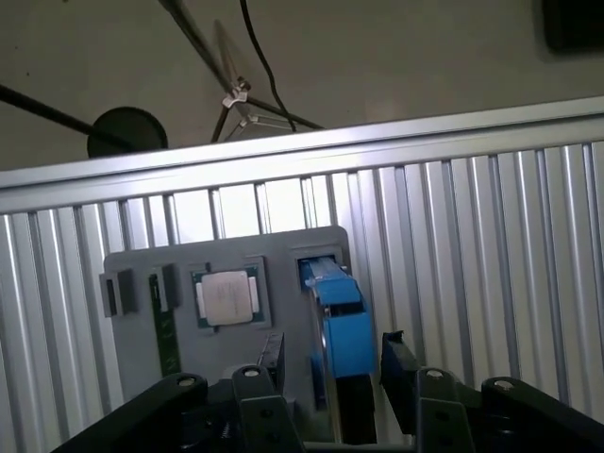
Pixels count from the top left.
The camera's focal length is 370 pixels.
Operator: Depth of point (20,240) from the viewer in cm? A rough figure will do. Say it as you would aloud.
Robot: thirty-two centimetres
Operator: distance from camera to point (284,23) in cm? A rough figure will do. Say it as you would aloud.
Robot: one hundred eleven centimetres
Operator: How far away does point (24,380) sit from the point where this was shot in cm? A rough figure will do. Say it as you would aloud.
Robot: thirty-two centimetres
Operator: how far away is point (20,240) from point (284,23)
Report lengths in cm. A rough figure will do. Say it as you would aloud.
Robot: one hundred three centimetres
